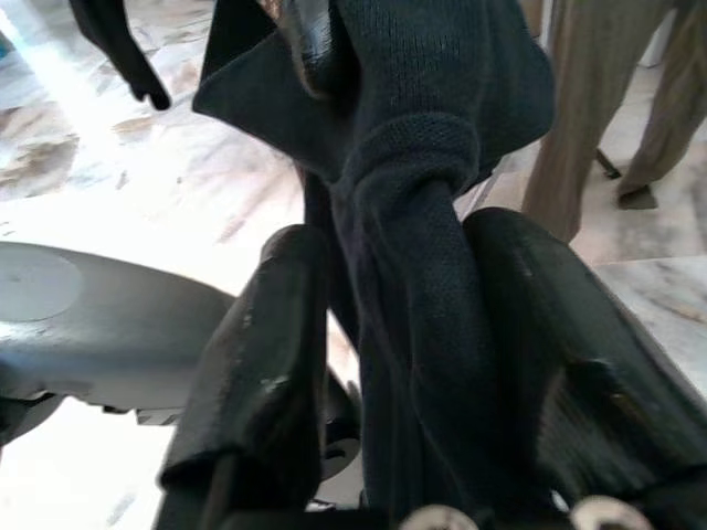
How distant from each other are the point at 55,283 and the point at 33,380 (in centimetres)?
5.1

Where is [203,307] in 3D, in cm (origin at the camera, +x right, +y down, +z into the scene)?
(-9.0, 2.7, 27.0)

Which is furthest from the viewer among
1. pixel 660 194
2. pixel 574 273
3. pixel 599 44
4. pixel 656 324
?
pixel 660 194

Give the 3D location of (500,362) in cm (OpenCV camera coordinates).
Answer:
(2.3, 1.5, 6.9)

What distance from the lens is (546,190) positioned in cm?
69.6

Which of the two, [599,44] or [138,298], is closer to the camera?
[138,298]

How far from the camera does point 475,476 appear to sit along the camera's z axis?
7.1 cm

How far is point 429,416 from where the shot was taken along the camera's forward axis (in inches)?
2.98

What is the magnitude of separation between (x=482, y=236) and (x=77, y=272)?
0.24 meters

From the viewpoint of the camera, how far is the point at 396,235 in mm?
80

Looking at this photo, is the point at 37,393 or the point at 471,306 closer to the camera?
the point at 471,306

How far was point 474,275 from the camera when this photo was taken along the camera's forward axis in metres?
0.07

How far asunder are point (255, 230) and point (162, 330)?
0.93 m

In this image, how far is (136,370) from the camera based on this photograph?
9.69 inches

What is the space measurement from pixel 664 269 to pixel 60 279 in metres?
0.93

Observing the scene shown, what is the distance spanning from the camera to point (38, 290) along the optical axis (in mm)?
235

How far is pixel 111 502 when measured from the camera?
0.79 metres

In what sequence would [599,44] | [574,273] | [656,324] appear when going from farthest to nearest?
[656,324]
[599,44]
[574,273]

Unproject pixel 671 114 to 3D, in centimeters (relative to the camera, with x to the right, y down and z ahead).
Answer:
(51.7, -24.1, 72.7)

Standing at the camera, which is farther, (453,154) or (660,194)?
(660,194)

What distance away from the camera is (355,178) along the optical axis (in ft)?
0.29

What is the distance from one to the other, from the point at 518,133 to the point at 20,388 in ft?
0.86
